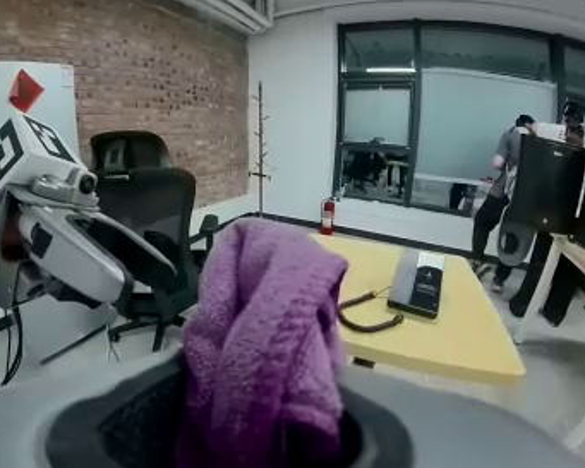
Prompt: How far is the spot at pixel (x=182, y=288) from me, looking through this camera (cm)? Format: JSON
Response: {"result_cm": 97.2}

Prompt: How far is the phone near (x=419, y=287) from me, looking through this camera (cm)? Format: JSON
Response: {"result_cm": 61.8}

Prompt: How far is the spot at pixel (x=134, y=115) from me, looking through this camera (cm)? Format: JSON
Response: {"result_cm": 163.2}

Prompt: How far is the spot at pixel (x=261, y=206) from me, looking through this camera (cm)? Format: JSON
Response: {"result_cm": 277.1}

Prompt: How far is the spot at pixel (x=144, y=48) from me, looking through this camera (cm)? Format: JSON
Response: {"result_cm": 155.4}

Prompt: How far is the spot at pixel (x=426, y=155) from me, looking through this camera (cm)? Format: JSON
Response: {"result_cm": 275.0}

